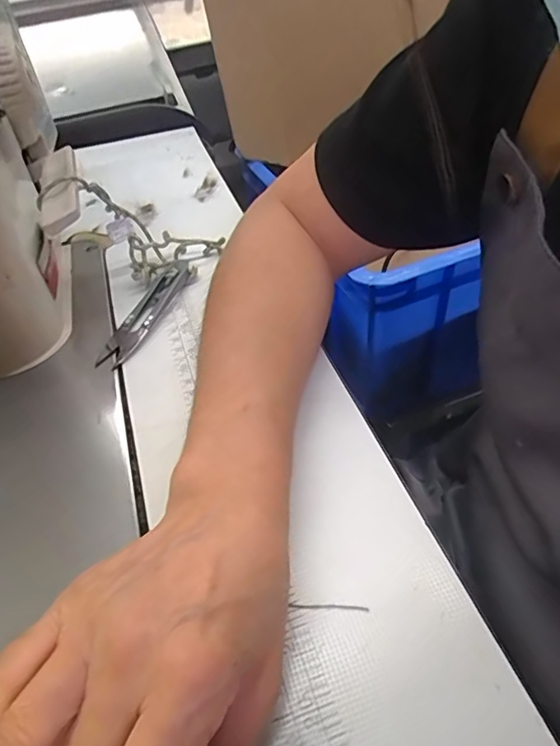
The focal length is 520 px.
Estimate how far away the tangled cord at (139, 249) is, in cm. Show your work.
Endpoints: (44, 187), (210, 257)
Real size ≈ 12.8 cm
Size in the image = √((210 − 44)² + (257 − 187)²) = 180 px
Depth = focal length × real size / size in the image = 520 × 12.8 / 180 = 37.0 cm
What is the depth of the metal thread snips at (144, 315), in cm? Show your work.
Endpoints: (180, 260), (99, 366)
Real size ≈ 8.9 cm
Size in the image = √((180 − 99)² + (366 − 260)²) = 133 px
Depth = focal length × real size / size in the image = 520 × 8.9 / 133 = 34.8 cm
